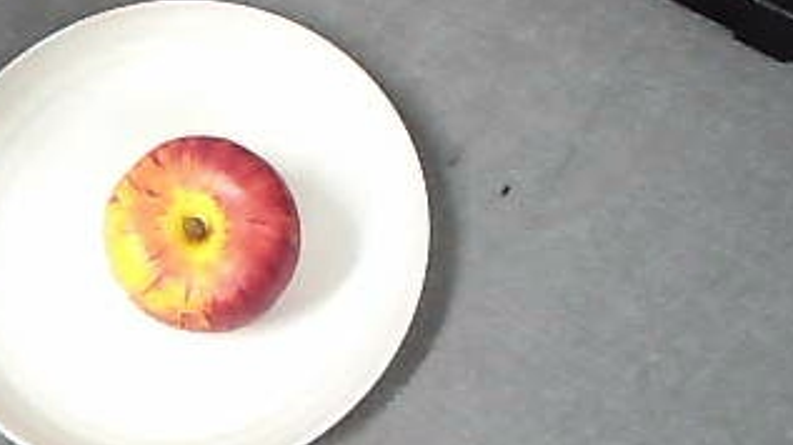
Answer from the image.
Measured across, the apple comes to sixty-nine millimetres.
